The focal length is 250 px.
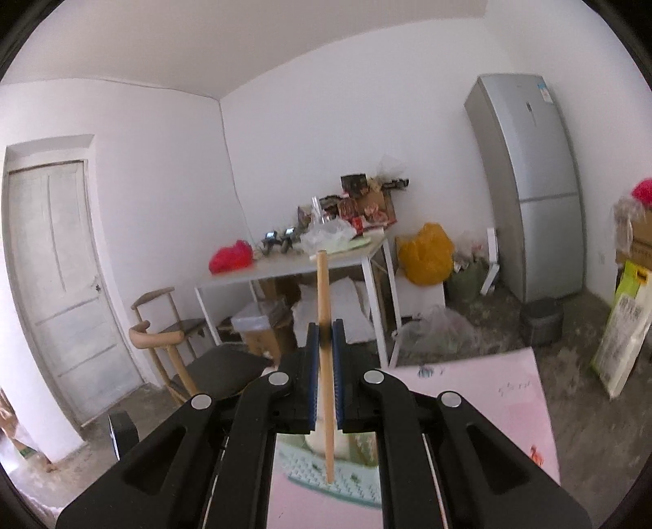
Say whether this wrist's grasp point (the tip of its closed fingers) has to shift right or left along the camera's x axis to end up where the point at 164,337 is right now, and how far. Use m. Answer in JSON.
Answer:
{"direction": "left", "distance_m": 0.459}

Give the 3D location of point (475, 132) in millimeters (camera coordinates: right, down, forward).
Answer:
(1270, -1144, 1573)

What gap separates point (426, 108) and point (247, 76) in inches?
78.81

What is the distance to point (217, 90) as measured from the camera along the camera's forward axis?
224.7cm

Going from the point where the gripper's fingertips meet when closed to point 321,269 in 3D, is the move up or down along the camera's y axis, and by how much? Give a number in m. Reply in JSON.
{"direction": "up", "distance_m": 0.036}

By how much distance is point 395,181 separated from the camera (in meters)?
1.87

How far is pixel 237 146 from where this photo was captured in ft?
8.32

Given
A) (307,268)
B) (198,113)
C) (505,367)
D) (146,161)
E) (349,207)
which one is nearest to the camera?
(505,367)

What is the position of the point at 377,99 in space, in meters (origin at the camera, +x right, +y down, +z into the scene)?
(0.496, -1.558, 1.872)

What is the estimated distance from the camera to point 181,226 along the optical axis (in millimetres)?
1981

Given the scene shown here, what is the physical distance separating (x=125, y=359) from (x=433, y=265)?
8.171 feet

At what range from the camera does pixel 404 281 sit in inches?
69.63

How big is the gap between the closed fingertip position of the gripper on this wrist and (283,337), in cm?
152.9

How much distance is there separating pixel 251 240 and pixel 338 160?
1.32 meters

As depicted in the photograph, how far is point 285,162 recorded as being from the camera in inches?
93.24

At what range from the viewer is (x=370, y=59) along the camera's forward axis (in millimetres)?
1765

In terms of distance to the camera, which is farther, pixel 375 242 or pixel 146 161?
pixel 146 161

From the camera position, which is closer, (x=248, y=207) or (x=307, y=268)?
(x=307, y=268)

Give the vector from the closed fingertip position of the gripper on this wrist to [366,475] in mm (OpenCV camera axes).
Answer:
(49, 201, 83)

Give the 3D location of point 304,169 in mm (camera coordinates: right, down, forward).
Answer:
(-187, -975, 2313)

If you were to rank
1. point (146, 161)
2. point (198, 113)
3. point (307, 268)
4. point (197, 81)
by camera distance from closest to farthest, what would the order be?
point (307, 268)
point (146, 161)
point (197, 81)
point (198, 113)

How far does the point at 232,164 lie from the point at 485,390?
3021mm

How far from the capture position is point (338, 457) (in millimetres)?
251

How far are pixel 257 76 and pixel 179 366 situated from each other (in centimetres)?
303.2

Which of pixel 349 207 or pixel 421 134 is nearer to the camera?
pixel 349 207

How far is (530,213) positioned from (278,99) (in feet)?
8.38

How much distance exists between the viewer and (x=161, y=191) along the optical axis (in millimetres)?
1795
